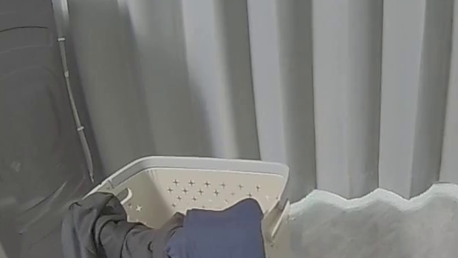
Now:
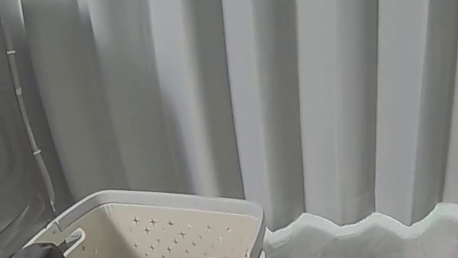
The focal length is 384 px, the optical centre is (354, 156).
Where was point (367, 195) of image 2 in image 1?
[372, 173]
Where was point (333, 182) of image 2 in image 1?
[342, 161]
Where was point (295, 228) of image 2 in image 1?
[308, 203]
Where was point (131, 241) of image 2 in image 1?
[170, 201]
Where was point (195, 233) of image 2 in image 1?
[228, 192]
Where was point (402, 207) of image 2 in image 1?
[402, 183]
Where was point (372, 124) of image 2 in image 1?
[377, 109]
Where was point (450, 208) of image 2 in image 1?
[447, 187]
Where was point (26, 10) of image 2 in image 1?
[70, 3]
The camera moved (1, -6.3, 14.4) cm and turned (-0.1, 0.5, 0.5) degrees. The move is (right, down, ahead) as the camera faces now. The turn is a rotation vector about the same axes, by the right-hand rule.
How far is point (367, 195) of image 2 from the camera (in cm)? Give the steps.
Same point in image 1: (372, 173)
Lens distortion: small
Without the rotation = (372, 173) rotated by (0.1, -0.5, -0.5) degrees = (369, 172)
Shift in y = 172 - 195 = -23 px
Pixels from centre = 172 - 156 = 16 px
Depth = (focal length · move down - pixels from centre · move ahead) / shift = (384 · (-6.3) - 16 · 14.4) / (-23) = (-2419.2 - 230.4) / (-23) = -2649.6 / (-23) = 115.2 cm
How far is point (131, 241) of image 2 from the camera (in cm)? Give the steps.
Same point in image 1: (170, 201)
Lens distortion: too large to triangulate
Estimated depth ≈ 69.6 cm
